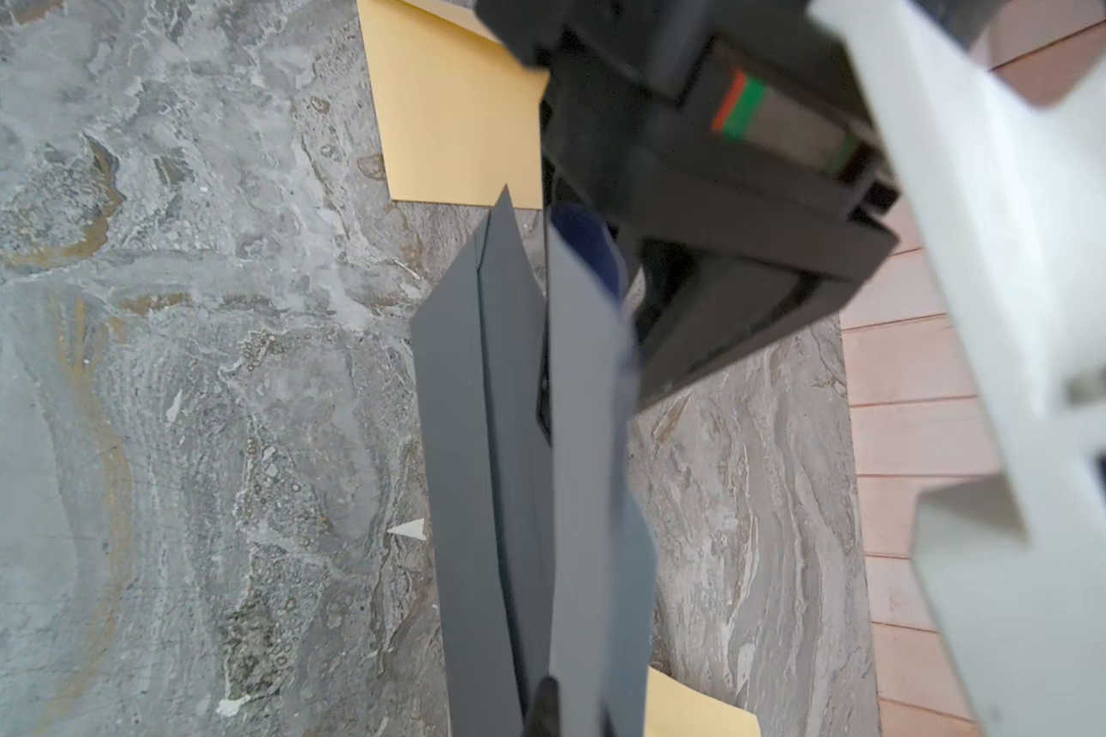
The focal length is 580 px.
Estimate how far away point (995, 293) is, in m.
0.064
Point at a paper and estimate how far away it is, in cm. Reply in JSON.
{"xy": [459, 97], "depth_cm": 32.7}
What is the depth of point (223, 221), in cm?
24.6
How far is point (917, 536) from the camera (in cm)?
7.6
